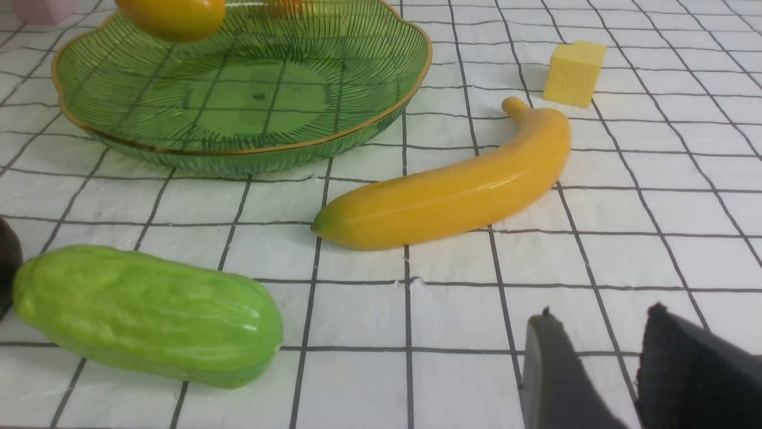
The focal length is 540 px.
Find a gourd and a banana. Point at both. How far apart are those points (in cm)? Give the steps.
Gourd: pixel (149, 313), depth ≈ 21.0 cm
Banana: pixel (452, 190), depth ≈ 28.9 cm
Gap across the image ≈ 13.7 cm
Depth gap = 28.9 - 21.0 = 7.9 cm
Total distance = sqrt(gap across the image^2 + depth gap^2) = sqrt(13.7^2 + 7.9^2) = 15.8 cm
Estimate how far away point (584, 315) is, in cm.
27.1
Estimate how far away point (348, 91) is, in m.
0.42
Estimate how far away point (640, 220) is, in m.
0.32
